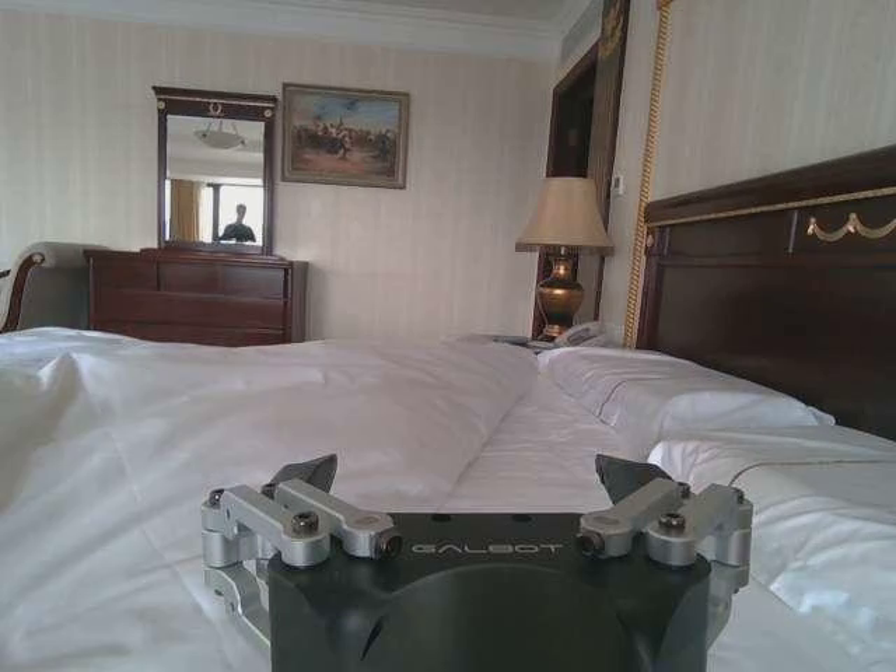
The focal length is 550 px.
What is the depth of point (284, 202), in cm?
359.6
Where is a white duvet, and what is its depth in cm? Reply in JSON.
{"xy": [122, 427], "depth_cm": 53.2}
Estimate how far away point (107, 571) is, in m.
0.42
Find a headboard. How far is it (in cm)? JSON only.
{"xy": [770, 280], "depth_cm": 136.5}
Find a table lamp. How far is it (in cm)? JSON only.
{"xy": [567, 223], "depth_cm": 234.0}
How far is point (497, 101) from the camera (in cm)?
361.2
